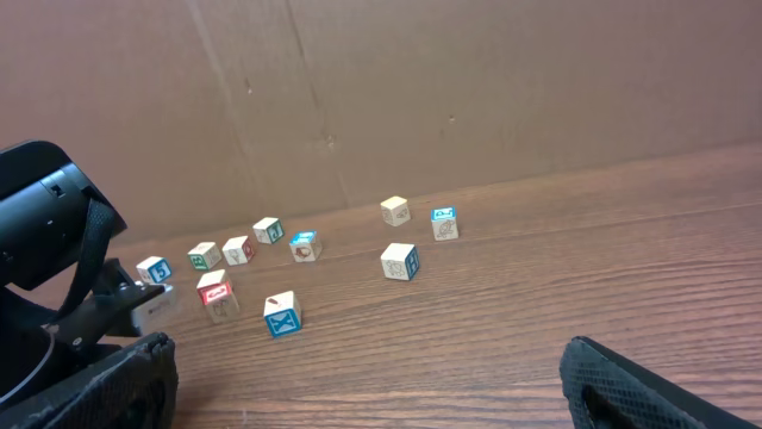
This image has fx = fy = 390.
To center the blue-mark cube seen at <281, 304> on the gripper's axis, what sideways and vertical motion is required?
10.1 cm left, then 17.9 cm down
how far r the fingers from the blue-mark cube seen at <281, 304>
32.4 cm
